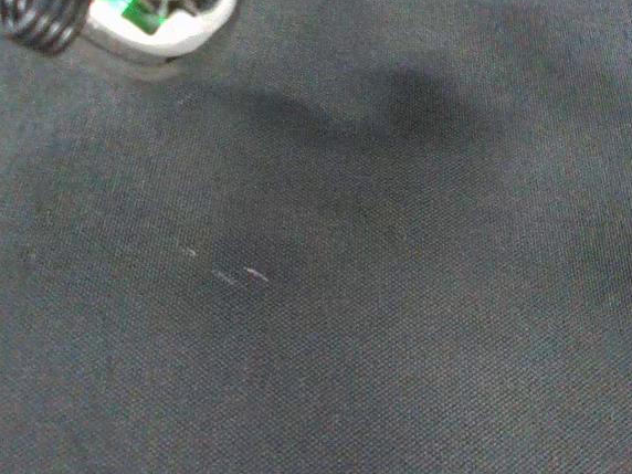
Report the depth value at the surface at (x=43, y=419). (in cm)
12.4 cm
the depth at the surface at (x=561, y=101), in cm?
17.2 cm
Where along the depth axis is the surface at (x=118, y=362), counting from the camera, in cm?
13.0 cm
Which of the surface at (x=526, y=13) and the surface at (x=336, y=387) is the camera farther from?
The surface at (x=526, y=13)
What is the distance between the camera and the surface at (x=427, y=412), in cm?
13.0 cm
Let me check the distance from the surface at (x=553, y=345) to the surface at (x=427, y=412). (in cm)
3.1 cm
Tell me how far into the scene the surface at (x=553, y=345) sits, measured from the camera. (in cm)
13.9 cm
